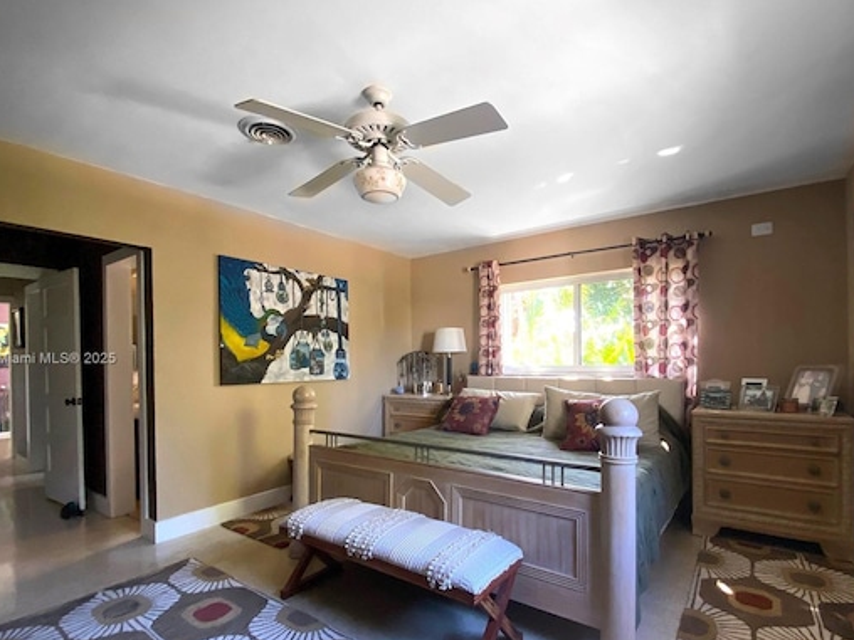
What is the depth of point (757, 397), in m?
3.109
